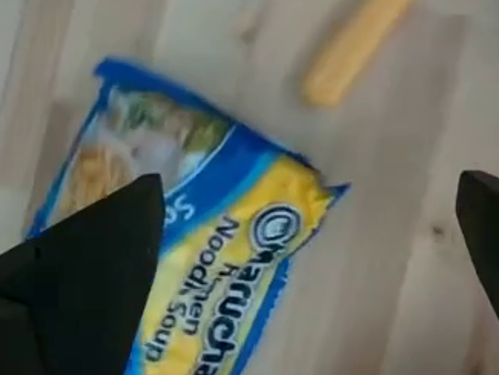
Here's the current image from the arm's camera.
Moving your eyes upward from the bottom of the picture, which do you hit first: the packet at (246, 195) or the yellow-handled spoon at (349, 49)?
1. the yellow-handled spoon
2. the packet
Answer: 2. the packet
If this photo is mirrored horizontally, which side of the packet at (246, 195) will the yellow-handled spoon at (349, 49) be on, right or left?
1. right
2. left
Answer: 2. left
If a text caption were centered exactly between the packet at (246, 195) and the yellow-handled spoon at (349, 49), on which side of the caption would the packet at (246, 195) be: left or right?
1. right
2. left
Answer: 2. left
